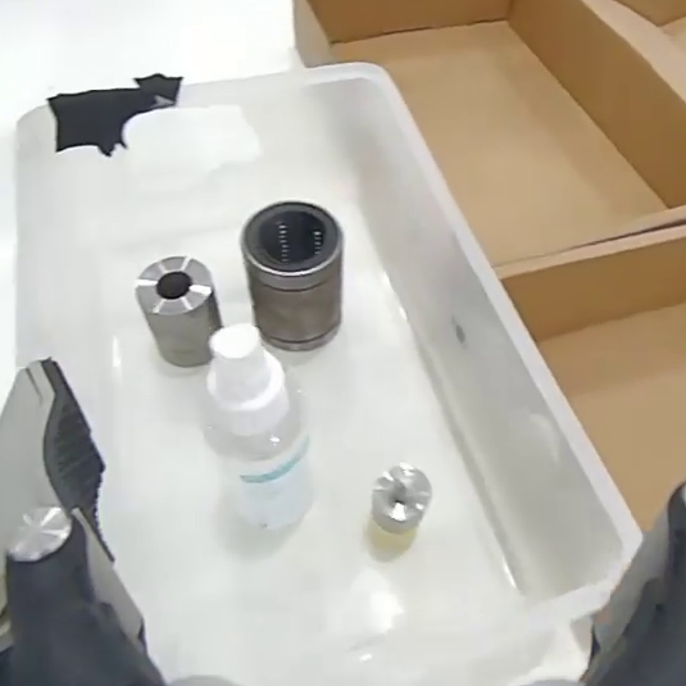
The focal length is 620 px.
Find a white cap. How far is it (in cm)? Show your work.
Pixel: (246, 381)
Opposite edges: (236, 324), (254, 432)
Size in the image = √((254 - 236)² + (432 - 324)²) = 109 px
Real size ≈ 4.0 cm
Distance = focal length × real size / size in the image = 620 × 4.0 / 109 = 22.8 cm
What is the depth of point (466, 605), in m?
0.281
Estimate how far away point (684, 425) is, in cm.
33.8
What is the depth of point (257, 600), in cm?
27.5
